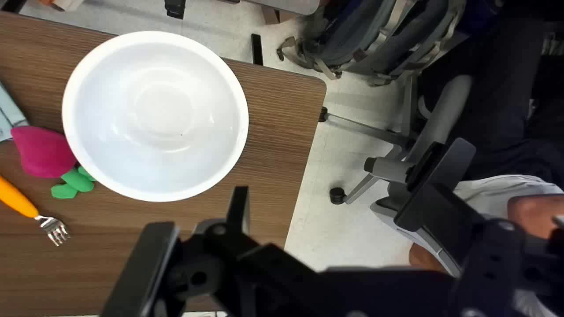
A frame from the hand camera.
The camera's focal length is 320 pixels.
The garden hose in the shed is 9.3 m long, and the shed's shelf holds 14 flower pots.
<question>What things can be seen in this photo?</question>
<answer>There is a white bowl, a fork with an orange handle, a pink and green object, a light blue item, a table, a backpack, an office chair, part of a person and a black gripper.</answer>
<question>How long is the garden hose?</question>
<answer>The garden hose is 9.3 m long.</answer>
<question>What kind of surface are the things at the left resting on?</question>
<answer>A brown wood-grain tabletop</answer>
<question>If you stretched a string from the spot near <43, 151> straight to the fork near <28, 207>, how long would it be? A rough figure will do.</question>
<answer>approximately 10 cm</answer>
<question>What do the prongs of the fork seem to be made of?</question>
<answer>Shiny metal</answer>
